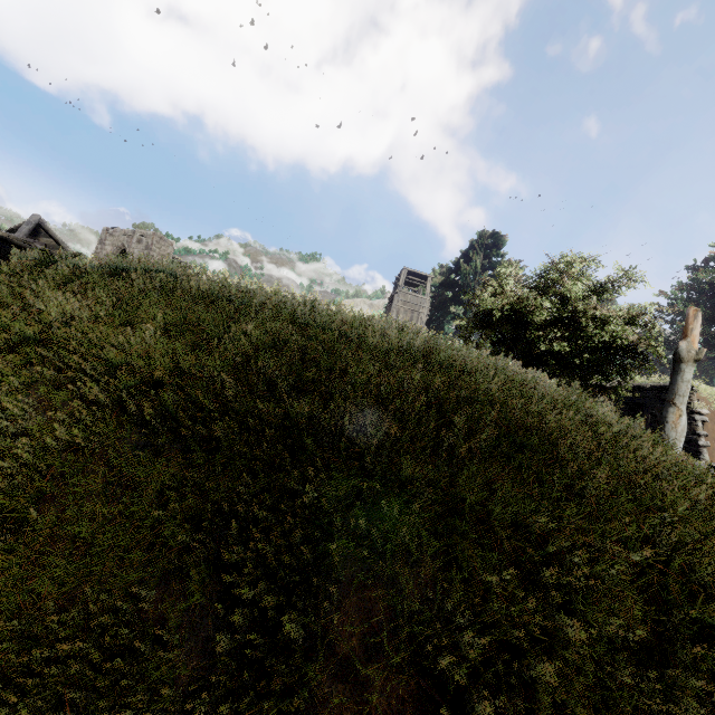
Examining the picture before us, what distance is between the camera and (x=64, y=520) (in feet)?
5.93

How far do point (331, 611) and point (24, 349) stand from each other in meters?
2.81

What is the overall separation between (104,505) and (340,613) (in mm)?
1289

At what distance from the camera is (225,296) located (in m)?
3.20

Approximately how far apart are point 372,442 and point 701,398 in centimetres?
1616

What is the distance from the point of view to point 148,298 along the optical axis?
3.09 metres

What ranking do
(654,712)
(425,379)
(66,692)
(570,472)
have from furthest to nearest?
(425,379) → (570,472) → (66,692) → (654,712)

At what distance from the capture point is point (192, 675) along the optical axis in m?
1.38

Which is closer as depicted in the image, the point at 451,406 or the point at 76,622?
the point at 76,622

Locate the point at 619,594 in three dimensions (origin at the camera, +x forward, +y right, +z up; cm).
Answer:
(149, 109, -99)

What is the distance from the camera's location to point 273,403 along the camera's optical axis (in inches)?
82.0

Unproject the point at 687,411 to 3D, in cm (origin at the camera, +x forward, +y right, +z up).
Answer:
(1256, 1160, -190)

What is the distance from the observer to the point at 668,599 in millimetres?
1527

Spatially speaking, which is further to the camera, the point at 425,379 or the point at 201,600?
the point at 425,379

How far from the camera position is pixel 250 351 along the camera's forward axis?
2.28 metres

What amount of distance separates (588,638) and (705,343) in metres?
30.2

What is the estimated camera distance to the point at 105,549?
66.6 inches

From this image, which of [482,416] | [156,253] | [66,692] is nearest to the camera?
[66,692]

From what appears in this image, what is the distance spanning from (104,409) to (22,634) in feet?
3.60

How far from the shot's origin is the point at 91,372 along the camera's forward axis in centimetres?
225

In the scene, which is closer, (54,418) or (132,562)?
(132,562)

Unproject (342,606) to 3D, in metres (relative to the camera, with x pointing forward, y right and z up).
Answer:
(1.50, -0.06, -1.04)

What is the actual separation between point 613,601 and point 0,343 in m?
3.79
